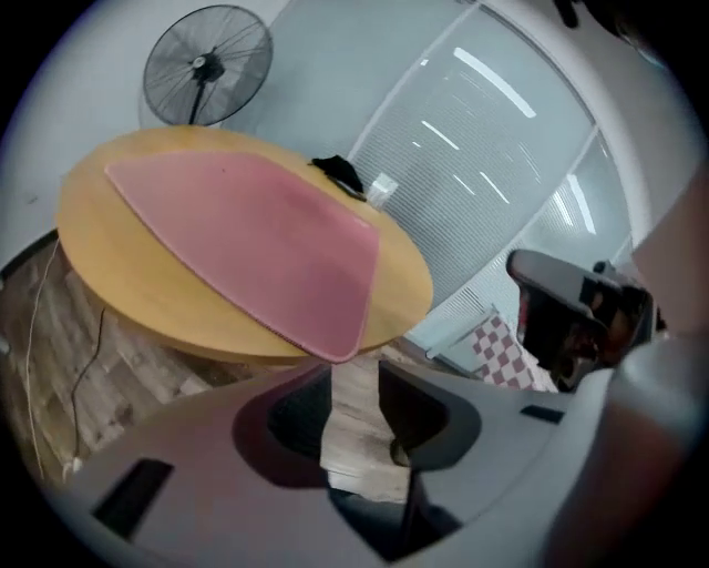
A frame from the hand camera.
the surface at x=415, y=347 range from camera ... 134 cm
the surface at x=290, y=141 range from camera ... 78 cm
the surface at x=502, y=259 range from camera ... 88 cm
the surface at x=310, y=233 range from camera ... 22 cm
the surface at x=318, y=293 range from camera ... 16 cm
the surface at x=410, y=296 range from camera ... 28 cm
